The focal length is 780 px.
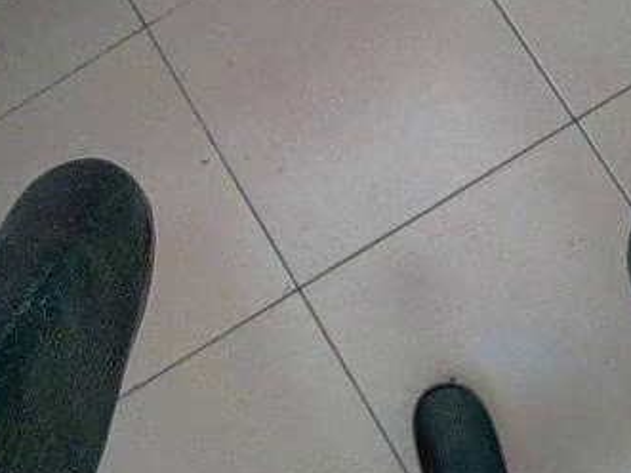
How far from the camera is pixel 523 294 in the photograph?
691mm

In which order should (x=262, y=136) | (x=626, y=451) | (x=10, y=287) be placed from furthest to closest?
(x=262, y=136) > (x=626, y=451) > (x=10, y=287)

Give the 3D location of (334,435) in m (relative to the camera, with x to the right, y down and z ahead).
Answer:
(0.018, 0.180, 0.715)

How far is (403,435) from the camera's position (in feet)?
2.304

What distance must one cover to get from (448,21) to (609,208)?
229 mm

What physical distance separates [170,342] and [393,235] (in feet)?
0.775

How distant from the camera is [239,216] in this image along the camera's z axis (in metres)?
0.740

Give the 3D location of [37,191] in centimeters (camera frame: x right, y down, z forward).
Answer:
(-3.3, -0.5, 9.1)

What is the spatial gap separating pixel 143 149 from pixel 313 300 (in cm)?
22.4

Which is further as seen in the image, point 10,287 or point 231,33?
point 231,33

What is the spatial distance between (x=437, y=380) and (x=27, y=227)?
2.121 feet

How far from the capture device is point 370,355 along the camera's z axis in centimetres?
71.3

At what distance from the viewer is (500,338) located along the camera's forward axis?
0.692m

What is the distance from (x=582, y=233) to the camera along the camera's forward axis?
68.5cm

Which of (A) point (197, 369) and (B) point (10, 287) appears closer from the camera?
(B) point (10, 287)

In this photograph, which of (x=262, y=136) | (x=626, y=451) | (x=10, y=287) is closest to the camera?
(x=10, y=287)

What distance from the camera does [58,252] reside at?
0.250 feet

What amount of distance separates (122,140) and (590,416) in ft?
1.665

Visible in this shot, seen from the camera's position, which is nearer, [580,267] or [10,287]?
[10,287]

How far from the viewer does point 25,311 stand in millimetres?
68

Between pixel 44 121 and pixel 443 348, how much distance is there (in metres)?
0.453

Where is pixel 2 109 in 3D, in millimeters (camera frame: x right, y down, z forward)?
(-319, -131, 786)

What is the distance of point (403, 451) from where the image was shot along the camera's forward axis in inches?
27.61
